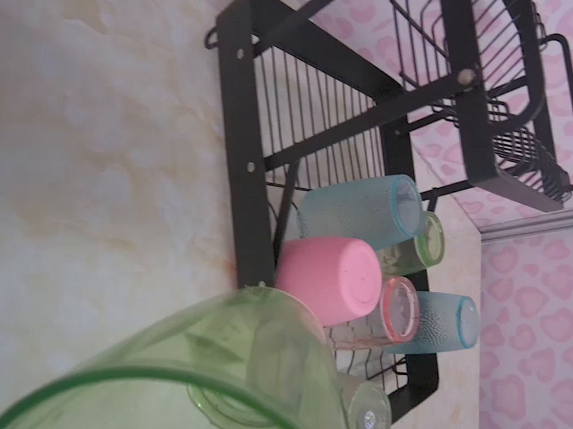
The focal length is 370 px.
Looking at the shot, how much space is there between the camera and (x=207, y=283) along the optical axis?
13.49 inches

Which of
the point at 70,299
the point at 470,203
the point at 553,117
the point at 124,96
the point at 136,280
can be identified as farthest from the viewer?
the point at 470,203

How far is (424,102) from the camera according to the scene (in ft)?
0.71

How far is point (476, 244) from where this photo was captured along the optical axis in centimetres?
82.3

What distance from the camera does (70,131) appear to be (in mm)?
299

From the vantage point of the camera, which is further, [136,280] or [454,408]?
[454,408]

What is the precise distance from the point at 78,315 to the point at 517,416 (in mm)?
833

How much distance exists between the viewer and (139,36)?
0.35m

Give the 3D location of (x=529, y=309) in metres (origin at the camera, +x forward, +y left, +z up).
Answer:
(0.760, -0.565, -0.208)

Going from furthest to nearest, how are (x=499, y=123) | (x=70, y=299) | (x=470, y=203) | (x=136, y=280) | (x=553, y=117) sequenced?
(x=470, y=203) > (x=553, y=117) > (x=136, y=280) > (x=70, y=299) > (x=499, y=123)

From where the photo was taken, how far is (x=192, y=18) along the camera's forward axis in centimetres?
39.1

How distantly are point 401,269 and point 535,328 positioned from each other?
54.9 cm

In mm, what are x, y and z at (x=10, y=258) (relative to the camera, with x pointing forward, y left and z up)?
(260, 167, -28)

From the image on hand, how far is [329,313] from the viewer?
11.17 inches

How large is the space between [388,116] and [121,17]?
24.0cm

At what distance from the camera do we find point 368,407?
0.899ft

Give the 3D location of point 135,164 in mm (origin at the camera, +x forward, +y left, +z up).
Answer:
(324, 116, 35)

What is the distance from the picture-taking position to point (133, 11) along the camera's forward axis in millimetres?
352

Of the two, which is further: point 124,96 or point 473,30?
point 124,96

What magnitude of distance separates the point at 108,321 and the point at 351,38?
48.9 cm

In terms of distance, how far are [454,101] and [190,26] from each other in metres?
0.28

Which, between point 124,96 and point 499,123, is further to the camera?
point 124,96

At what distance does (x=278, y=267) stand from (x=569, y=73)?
37.5cm
